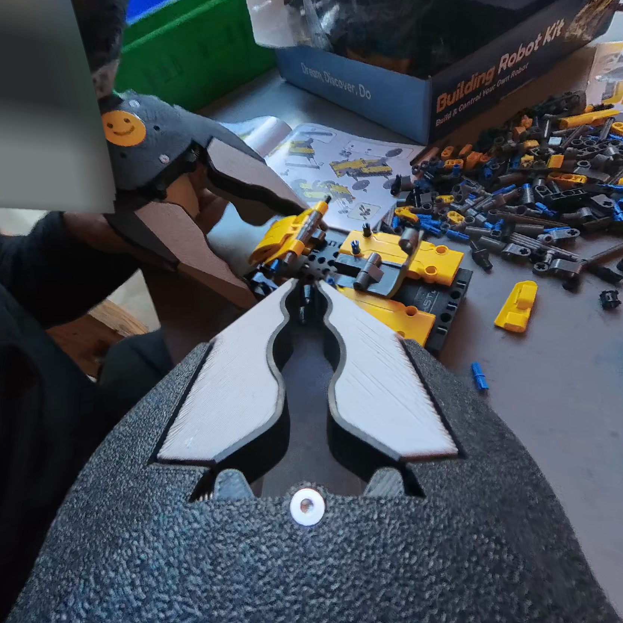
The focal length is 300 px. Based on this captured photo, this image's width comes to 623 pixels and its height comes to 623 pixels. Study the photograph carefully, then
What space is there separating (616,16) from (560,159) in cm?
28.8

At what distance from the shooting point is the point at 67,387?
242 mm

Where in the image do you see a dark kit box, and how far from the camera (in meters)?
[437,53], 0.323 meters

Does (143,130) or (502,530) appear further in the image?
(143,130)

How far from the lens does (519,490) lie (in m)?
0.06

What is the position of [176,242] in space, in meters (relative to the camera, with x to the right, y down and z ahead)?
(-0.084, -0.042, 0.186)

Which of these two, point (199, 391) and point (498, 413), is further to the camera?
point (498, 413)

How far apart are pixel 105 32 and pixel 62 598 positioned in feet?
0.66

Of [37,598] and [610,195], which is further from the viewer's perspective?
[610,195]

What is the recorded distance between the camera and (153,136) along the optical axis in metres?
0.20

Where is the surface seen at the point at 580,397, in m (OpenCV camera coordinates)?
(0.132, 0.042, 0.148)

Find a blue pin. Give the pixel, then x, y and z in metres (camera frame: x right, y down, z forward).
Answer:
[480,375], at (0.090, 0.034, 0.160)

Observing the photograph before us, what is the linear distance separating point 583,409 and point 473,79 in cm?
27.3

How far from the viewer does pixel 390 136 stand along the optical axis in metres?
0.32

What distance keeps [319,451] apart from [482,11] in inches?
15.05

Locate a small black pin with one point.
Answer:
(303,305)

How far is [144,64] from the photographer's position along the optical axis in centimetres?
42.5

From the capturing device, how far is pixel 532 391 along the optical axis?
15.5 cm

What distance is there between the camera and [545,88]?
0.29 meters

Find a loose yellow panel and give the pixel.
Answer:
(517, 305)

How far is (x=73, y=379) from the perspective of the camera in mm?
254
